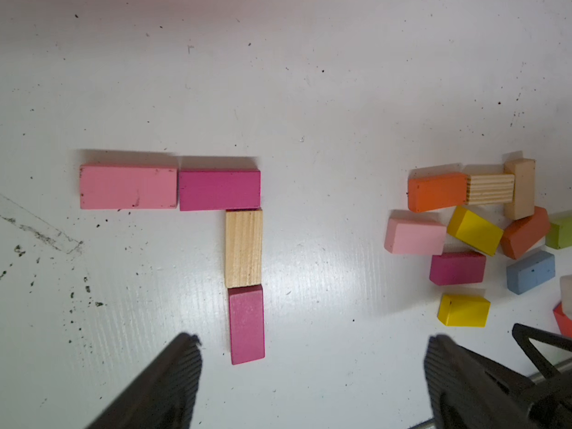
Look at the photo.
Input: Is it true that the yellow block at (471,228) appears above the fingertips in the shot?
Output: yes
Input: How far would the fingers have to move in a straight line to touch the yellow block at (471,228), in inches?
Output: about 10.9 inches
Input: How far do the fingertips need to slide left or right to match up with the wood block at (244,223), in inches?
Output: 2.2 inches left
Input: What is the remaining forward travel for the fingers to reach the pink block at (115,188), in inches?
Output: about 4.9 inches
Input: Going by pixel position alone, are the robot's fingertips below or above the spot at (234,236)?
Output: below
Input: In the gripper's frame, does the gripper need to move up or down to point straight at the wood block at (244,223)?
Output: down
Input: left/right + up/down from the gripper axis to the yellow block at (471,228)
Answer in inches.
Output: 6.4 inches right, then 4.0 inches down
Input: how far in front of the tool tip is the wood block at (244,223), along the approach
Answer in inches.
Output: about 5.6 inches
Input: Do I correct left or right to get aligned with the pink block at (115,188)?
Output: left
